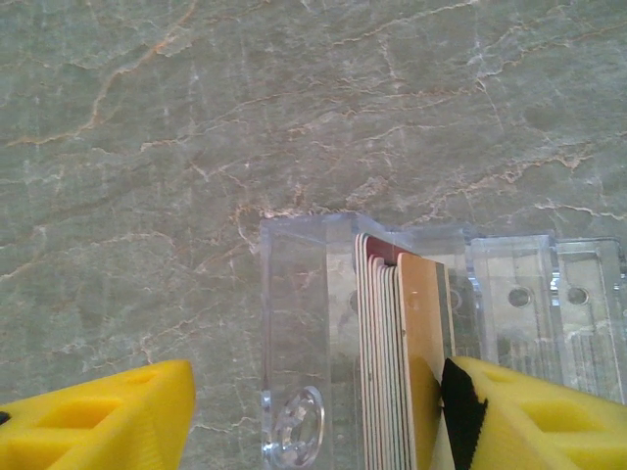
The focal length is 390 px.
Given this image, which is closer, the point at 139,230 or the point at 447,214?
the point at 447,214

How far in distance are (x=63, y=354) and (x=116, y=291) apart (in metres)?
0.053

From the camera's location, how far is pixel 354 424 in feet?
0.558

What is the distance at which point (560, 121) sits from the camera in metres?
0.164

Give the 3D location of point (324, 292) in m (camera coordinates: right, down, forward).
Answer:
(0.008, 0.027, 0.185)

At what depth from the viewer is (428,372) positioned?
0.090 m

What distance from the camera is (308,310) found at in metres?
0.186

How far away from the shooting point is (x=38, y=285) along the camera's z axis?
24.5 cm

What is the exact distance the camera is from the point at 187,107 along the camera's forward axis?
0.230 meters

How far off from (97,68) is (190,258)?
158mm

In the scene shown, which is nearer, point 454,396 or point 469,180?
point 454,396

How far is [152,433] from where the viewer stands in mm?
74

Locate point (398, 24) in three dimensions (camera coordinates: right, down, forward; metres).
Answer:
(0.046, -0.108, 0.195)

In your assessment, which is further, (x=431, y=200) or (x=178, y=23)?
(x=178, y=23)

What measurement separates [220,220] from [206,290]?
3.8cm

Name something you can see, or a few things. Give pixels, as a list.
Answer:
- clear acrylic rack [295, 324]

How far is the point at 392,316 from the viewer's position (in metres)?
0.084

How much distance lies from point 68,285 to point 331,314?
16.9 cm
